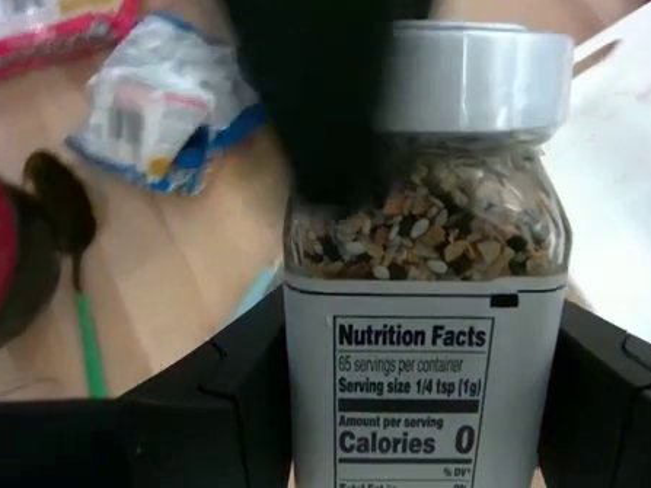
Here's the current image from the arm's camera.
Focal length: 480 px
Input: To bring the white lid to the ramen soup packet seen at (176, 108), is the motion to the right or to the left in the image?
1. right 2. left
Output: 2.
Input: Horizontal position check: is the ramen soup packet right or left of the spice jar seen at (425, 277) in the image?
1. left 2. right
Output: 1.
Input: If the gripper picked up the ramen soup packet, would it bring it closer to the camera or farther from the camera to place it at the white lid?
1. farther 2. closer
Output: 2.
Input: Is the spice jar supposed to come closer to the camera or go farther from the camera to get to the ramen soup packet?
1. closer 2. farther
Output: 2.
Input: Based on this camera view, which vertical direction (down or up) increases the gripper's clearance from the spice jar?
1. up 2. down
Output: 2.
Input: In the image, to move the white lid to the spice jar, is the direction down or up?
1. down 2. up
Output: 1.
